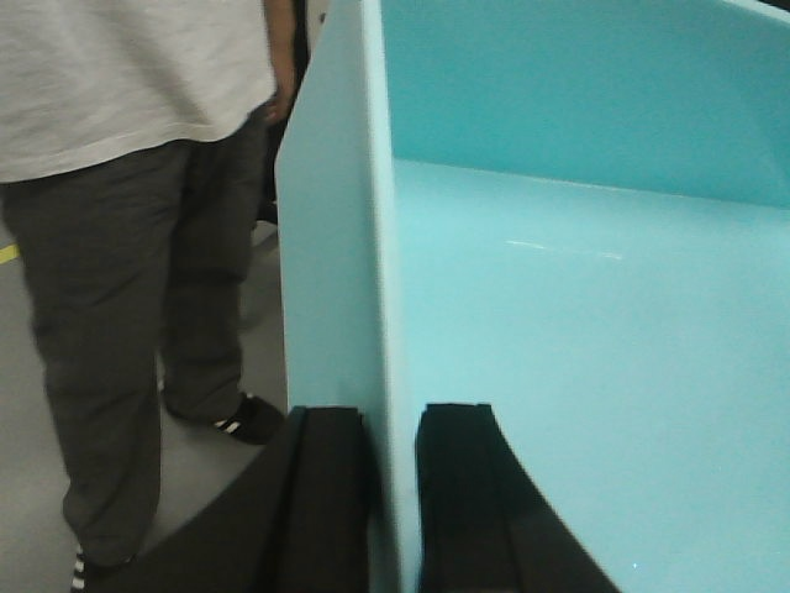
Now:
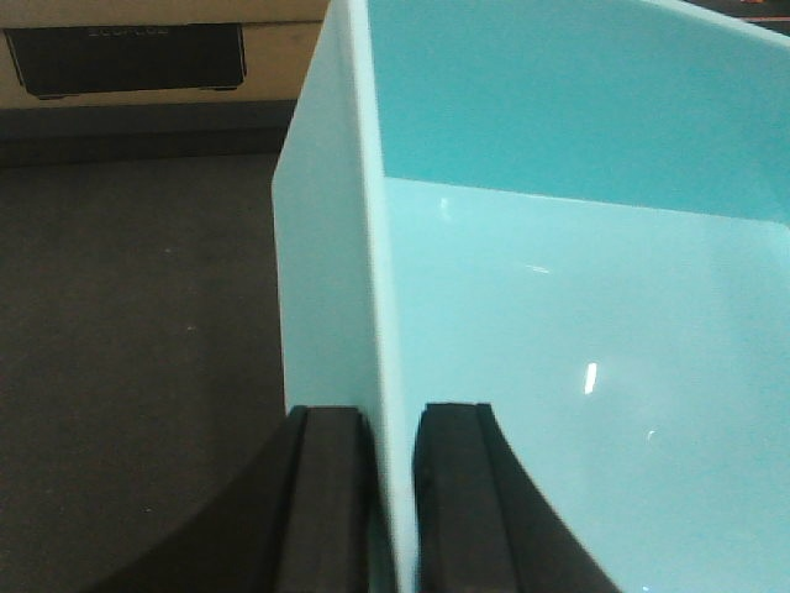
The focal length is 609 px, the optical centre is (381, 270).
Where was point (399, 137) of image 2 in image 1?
[408, 145]
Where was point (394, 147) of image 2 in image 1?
[403, 155]
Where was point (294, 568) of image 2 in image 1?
on the gripper
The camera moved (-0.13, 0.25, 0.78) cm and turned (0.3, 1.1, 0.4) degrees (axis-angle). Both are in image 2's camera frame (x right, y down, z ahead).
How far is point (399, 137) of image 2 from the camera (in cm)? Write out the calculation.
Same point in image 1: (408, 145)
Lens distortion: small
Corrected for the turn = (408, 145) rotated by (-0.3, -1.1, -0.4) degrees = (395, 148)
Disparity in y = 148 − 137 = 11 px
Pixels from centre = 148 − 270 = -122 px
Depth = (focal length × move down − pixels from centre × move ahead) / disparity = (609 × 0.25 − (-122) × 0.78) / 11 = (152.25 − (-95.16)) / 11 = 247.41 / 11 = 22.5 cm
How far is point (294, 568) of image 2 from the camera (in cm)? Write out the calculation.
Same point in image 1: it moves with the camera, so can't triangulate
Depth ≈ 6.9 cm
